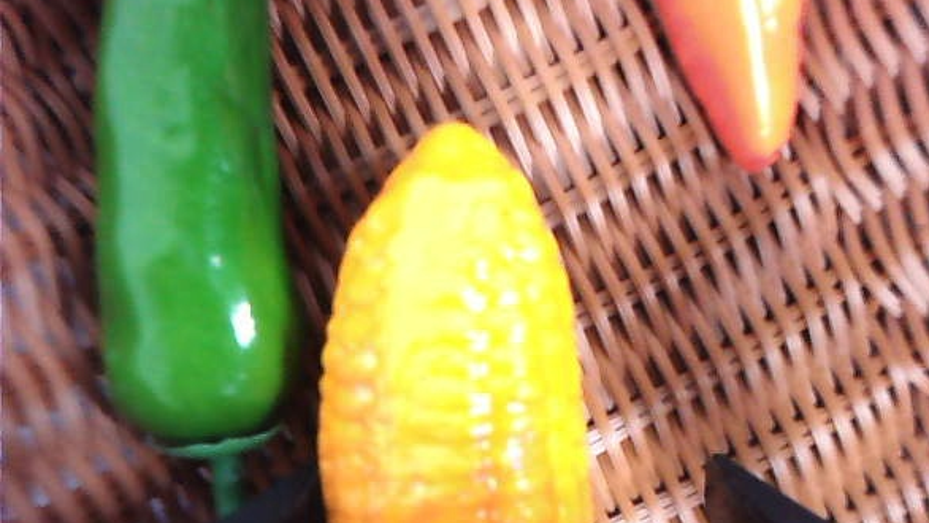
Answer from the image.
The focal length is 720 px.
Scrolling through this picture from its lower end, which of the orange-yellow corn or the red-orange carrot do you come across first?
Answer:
the orange-yellow corn
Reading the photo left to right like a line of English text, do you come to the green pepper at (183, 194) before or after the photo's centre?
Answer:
before
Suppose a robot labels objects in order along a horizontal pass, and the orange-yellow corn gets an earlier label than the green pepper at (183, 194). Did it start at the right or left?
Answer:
right
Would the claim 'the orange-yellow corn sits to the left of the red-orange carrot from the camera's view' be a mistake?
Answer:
no
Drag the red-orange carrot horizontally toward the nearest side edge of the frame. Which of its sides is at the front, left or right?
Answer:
right
